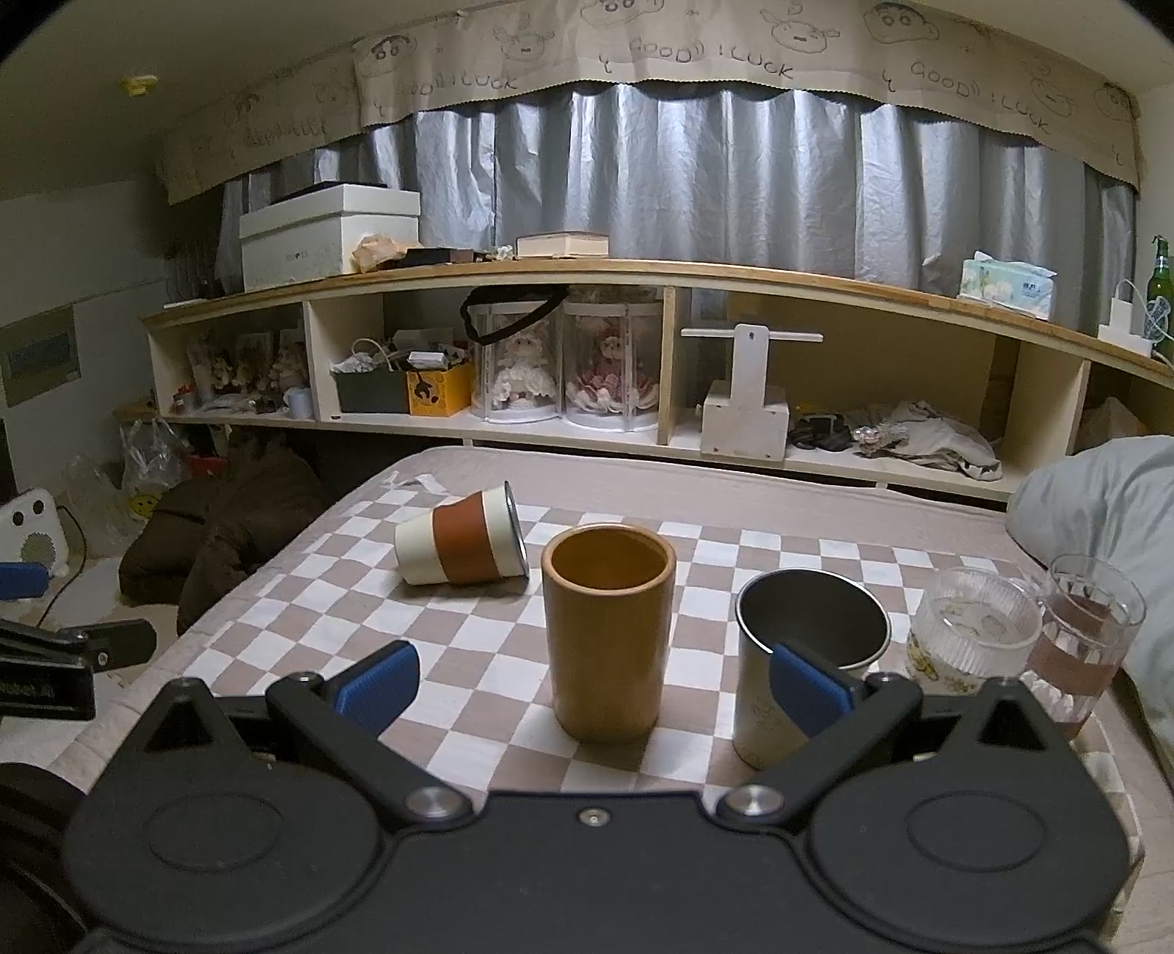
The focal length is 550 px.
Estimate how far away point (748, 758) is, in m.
0.296
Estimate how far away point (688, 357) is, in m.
0.915
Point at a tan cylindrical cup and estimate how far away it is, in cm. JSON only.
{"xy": [596, 697], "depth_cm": 29.8}
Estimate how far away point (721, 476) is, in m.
0.778
